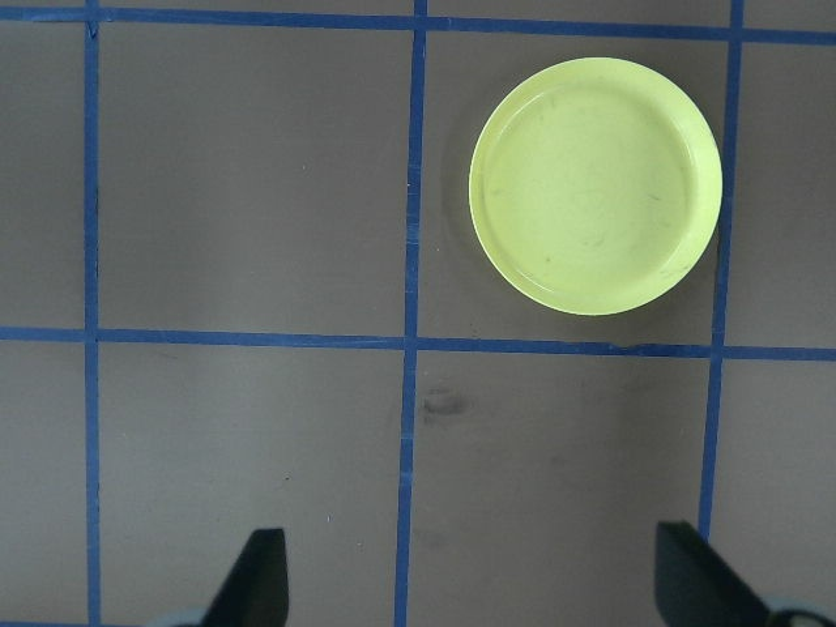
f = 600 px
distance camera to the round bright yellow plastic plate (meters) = 0.450
